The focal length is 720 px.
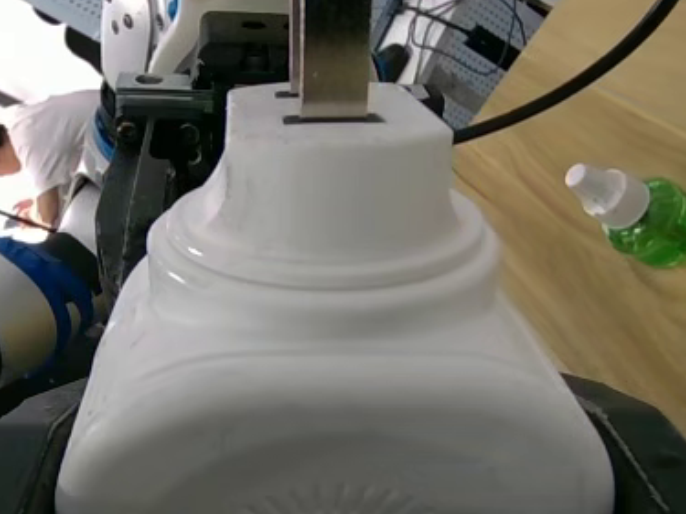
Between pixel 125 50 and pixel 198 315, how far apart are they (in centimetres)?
26.2

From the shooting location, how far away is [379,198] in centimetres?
6.6

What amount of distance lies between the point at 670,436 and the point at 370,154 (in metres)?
0.044

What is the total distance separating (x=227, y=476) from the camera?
0.207 ft

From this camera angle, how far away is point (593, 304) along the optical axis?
0.496 meters

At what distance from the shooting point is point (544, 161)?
59.2 centimetres

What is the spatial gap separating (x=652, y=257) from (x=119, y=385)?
1.422 ft

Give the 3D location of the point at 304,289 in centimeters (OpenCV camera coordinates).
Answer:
(-0.4, 0.3, 6.5)

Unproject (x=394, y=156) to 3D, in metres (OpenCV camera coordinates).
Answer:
(0.004, -0.009, 0.066)

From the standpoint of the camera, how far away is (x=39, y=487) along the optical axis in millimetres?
65

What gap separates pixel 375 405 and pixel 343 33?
1.46 inches

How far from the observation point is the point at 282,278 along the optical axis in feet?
0.214

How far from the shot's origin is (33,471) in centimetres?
6.7

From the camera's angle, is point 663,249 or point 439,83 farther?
point 439,83

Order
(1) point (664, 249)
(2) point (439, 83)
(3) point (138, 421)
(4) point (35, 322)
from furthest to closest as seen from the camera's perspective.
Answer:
(2) point (439, 83) → (1) point (664, 249) → (4) point (35, 322) → (3) point (138, 421)

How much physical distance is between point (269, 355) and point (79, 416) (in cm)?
2.2

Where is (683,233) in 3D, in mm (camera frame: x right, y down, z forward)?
(191, -12, 433)

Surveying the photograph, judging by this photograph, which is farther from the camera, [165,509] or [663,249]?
[663,249]

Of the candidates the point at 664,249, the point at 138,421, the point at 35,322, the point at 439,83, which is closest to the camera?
the point at 138,421

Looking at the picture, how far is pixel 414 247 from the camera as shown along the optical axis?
0.227ft

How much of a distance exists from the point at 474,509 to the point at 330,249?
28mm

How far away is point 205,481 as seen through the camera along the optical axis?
0.206 ft

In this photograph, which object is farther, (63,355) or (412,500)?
(63,355)
